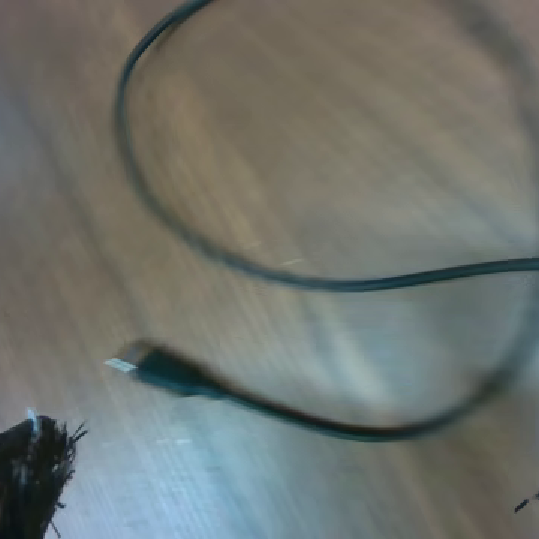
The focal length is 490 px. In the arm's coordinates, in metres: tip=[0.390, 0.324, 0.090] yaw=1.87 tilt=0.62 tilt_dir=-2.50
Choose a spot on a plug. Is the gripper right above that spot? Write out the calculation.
Plug: at (154, 364)
Where the gripper would land: (371, 393)
Offset right in the image ≈ -0.095 m
Offset up in the image ≈ 0.010 m
Image right, in the arm's axes = (cos(yaw), sin(yaw)) = (cos(1.87), sin(1.87)) = (-0.295, 0.956)
Image up, in the arm's axes = (-sin(yaw), cos(yaw)) = (-0.956, -0.295)
Move = offset right × image right + offset up × image up = -0.095 × (-0.295, 0.956) + 0.010 × (-0.956, -0.295) = (0.018, -0.094) m
New position = tip + move = (0.390, 0.324) + (0.018, -0.094) = (0.408, 0.230) m
Length of the move = √(0.018² + (-0.094)²) = 0.096 m
Lined up (within 0.02 m)? 0.096 ≥ 0.02, so no
